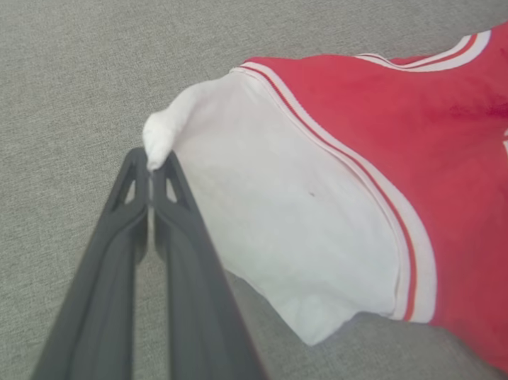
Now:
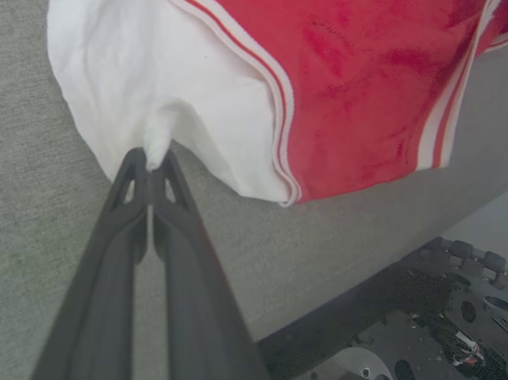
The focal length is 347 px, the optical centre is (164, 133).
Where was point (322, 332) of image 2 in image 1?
out of view
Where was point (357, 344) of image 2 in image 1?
out of view
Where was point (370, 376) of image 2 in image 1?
out of view
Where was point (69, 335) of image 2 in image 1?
on the gripper
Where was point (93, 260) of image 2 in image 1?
on the gripper
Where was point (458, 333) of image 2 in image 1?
out of view
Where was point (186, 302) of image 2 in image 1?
on the gripper
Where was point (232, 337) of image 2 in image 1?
on the gripper
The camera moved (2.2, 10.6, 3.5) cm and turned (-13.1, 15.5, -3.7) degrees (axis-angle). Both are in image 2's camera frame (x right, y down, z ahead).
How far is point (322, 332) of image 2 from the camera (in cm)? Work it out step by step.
In image 1: out of view, so can't triangulate
Estimated depth ≈ 30.0 cm
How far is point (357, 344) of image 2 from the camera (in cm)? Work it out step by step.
In image 1: out of view, so can't triangulate
Estimated depth ≈ 29.7 cm
